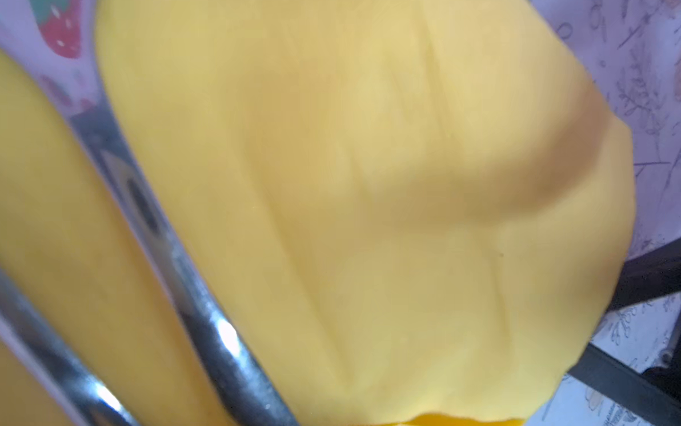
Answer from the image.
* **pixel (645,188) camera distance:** 15.0 cm
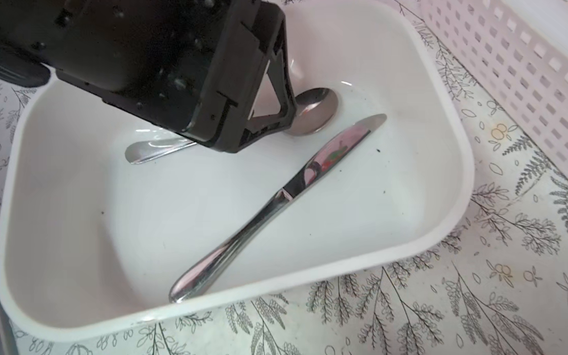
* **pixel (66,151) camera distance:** 23.6 cm
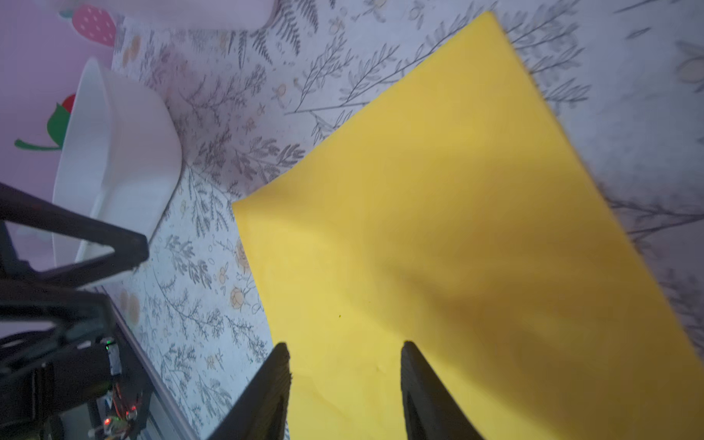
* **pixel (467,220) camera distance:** 12.0 cm
